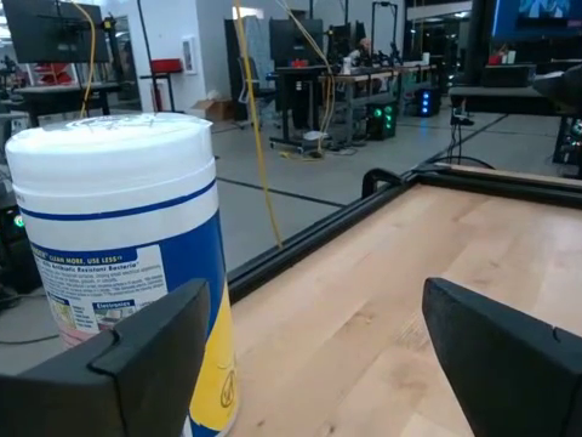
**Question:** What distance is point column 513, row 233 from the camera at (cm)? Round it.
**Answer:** 54 cm.

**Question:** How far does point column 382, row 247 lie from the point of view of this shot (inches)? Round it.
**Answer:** 21 in.

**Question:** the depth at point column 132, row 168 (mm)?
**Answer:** 176 mm.

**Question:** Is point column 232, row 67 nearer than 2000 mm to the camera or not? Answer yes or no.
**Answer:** No.

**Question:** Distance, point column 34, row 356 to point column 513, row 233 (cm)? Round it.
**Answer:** 173 cm.

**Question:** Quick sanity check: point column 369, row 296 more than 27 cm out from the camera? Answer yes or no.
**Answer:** Yes.

